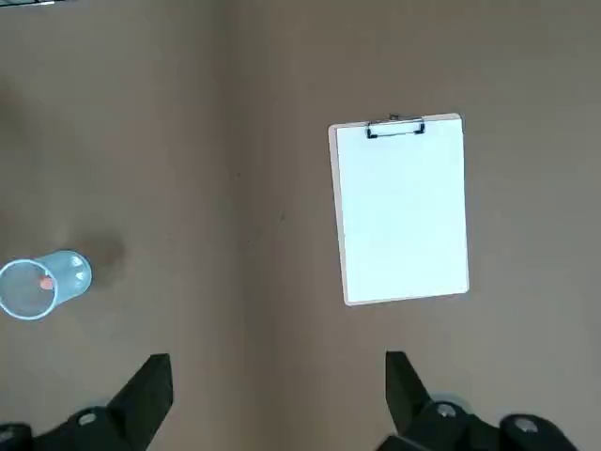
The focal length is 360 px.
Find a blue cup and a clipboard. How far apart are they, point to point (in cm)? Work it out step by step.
Blue cup: at (36, 286), depth ≈ 56.5 cm
Clipboard: at (397, 166), depth ≈ 60.3 cm
Gap across the image ≈ 60.7 cm
Depth gap = 60.3 - 56.5 = 3.8 cm
Straight-line distance = √(gap across the image² + depth gap²) = √(60.7² + 3.8²) = 60.8 cm
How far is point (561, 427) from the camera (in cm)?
66.4
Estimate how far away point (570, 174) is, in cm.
61.3
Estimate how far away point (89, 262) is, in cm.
61.4
